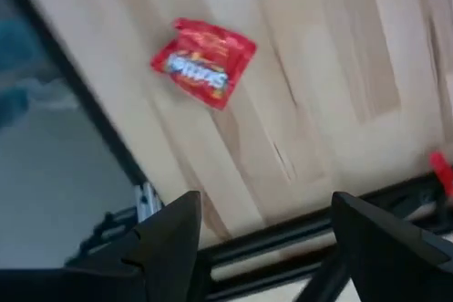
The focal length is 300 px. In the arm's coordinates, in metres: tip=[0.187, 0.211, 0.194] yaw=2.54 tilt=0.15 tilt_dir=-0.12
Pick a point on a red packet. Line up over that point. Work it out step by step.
Red packet: pixel (204, 58)
Spot straight below the gripper: (285, 93)
Offset right in the image ≈ -0.074 m
Offset up in the image ≈ 0.033 m
Image right, in the arm's axes = (cos(yaw), sin(yaw)) = (cos(2.54), sin(2.54)) = (-0.824, 0.566)
Image up, in the arm's axes = (-sin(yaw), cos(yaw)) = (-0.566, -0.824)
Move = offset right × image right + offset up × image up = -0.074 × (-0.824, 0.566) + 0.033 × (-0.566, -0.824) = (0.042, -0.069) m
Goal = tip + move = (0.187, 0.211) + (0.042, -0.069) = (0.229, 0.142) m
Distance to move = √(0.042² + (-0.069)²) = 0.081 m
Already lined up (within 0.02 m)? 0.081 ≥ 0.02, so no
